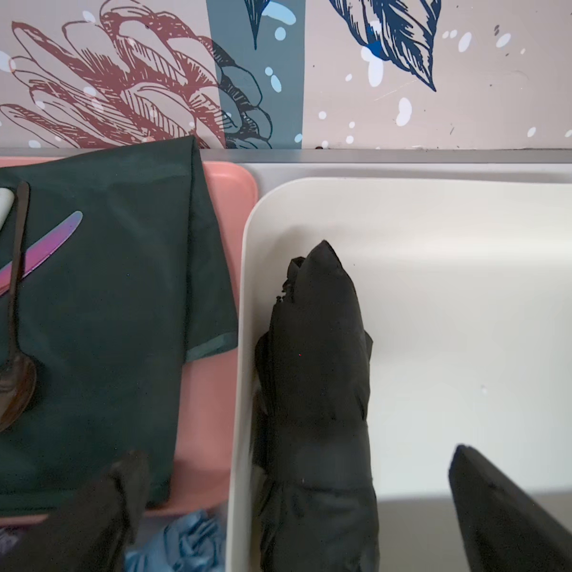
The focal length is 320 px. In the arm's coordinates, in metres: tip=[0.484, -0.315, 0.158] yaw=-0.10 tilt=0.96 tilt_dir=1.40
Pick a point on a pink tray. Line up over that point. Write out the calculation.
Pink tray: at (201, 435)
Spot straight below the gripper: (286, 460)
Gap right in the picture ≈ -0.056 m
Gap up in the picture ≈ 0.016 m
Picture right, in the arm's axes = (cos(yaw), sin(yaw)) = (cos(-0.10), sin(-0.10)) = (0.995, -0.100)
Picture up, in the arm's axes = (-sin(yaw), cos(yaw)) = (0.100, 0.995)
Move = gap right × picture right + gap up × picture up = -0.056 × (0.995, -0.100) + 0.016 × (0.100, 0.995) = (-0.054, 0.022) m
New position = tip + move = (0.484, -0.315) + (-0.054, 0.022) = (0.430, -0.293) m
Length of the move = √((-0.054)² + 0.022²) = 0.058 m
Lined up before moving (within 0.02 m)? 0.058 ≥ 0.02, so no
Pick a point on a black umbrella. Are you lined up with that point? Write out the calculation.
Black umbrella: at (319, 507)
Spot straight below the gripper: (286, 460)
Gap right in the picture ≈ 0.017 m
Gap up in the picture ≈ -0.018 m
Picture right, in the arm's axes = (cos(yaw), sin(yaw)) = (cos(-0.10), sin(-0.10)) = (0.995, -0.100)
Picture up, in the arm's axes = (-sin(yaw), cos(yaw)) = (0.100, 0.995)
Move = gap right × picture right + gap up × picture up = 0.017 × (0.995, -0.100) + (-0.018) × (0.100, 0.995) = (0.015, -0.020) m
New position = tip + move = (0.484, -0.315) + (0.015, -0.020) = (0.499, -0.335) m
Length of the move = √(0.015² + (-0.020)²) = 0.025 m
Lined up (within 0.02 m)? 0.025 ≥ 0.02, so no
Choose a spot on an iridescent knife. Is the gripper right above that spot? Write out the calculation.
Iridescent knife: at (43, 251)
Spot straight below the gripper: (286, 460)
Gap right in the picture ≈ -0.202 m
Gap up in the picture ≈ 0.147 m
Picture right, in the arm's axes = (cos(yaw), sin(yaw)) = (cos(-0.10), sin(-0.10)) = (0.995, -0.100)
Picture up, in the arm's axes = (-sin(yaw), cos(yaw)) = (0.100, 0.995)
Move = gap right × picture right + gap up × picture up = -0.202 × (0.995, -0.100) + 0.147 × (0.100, 0.995) = (-0.186, 0.166) m
New position = tip + move = (0.484, -0.315) + (-0.186, 0.166) = (0.298, -0.149) m
Length of the move = √((-0.186)² + 0.166²) = 0.249 m
Lined up (within 0.02 m)? 0.249 ≥ 0.02, so no
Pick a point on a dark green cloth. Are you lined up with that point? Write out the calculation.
Dark green cloth: at (125, 304)
Spot straight below the gripper: (286, 460)
Gap right in the picture ≈ -0.123 m
Gap up in the picture ≈ 0.101 m
Picture right, in the arm's axes = (cos(yaw), sin(yaw)) = (cos(-0.10), sin(-0.10)) = (0.995, -0.100)
Picture up, in the arm's axes = (-sin(yaw), cos(yaw)) = (0.100, 0.995)
Move = gap right × picture right + gap up × picture up = -0.123 × (0.995, -0.100) + 0.101 × (0.100, 0.995) = (-0.112, 0.113) m
New position = tip + move = (0.484, -0.315) + (-0.112, 0.113) = (0.372, -0.202) m
Length of the move = √((-0.112)² + 0.113²) = 0.159 m
Lined up (within 0.02 m)? 0.159 ≥ 0.02, so no
